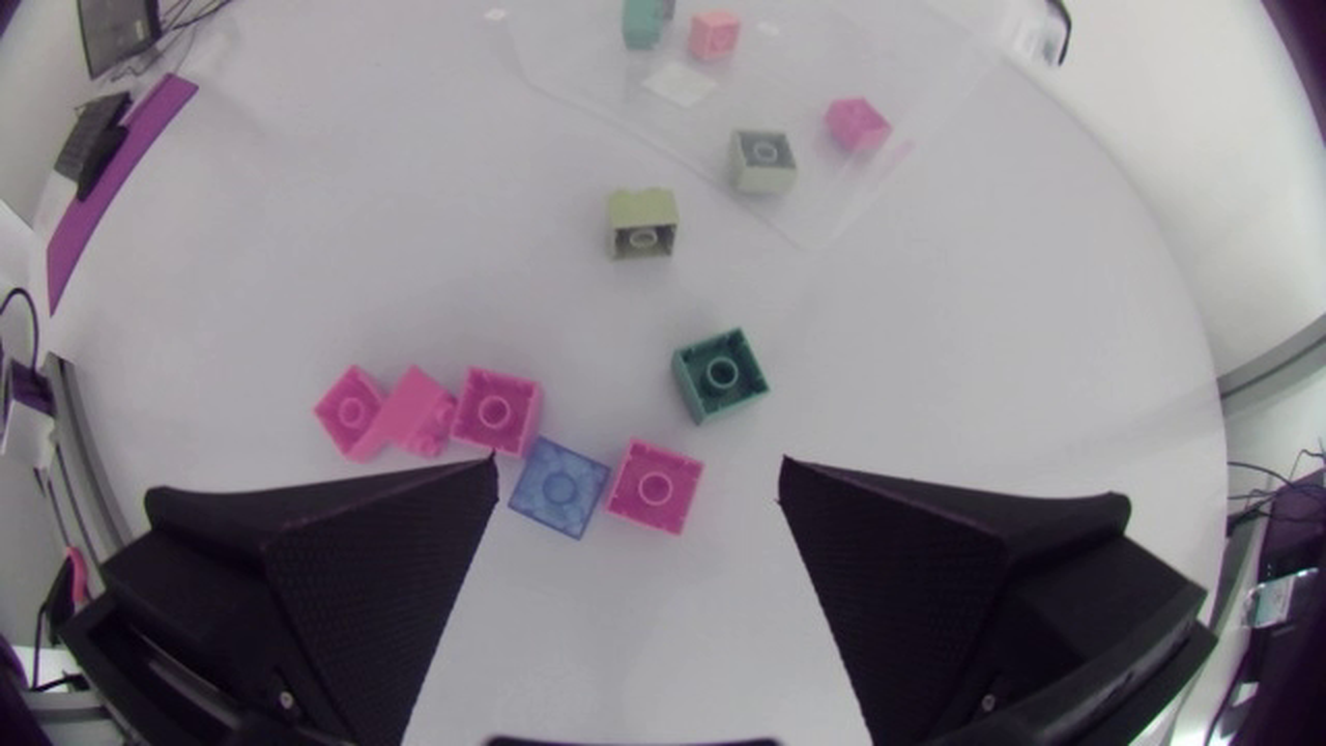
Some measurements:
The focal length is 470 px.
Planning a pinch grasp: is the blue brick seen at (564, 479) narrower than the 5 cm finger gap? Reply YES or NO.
YES
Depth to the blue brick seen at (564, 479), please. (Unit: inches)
7.0
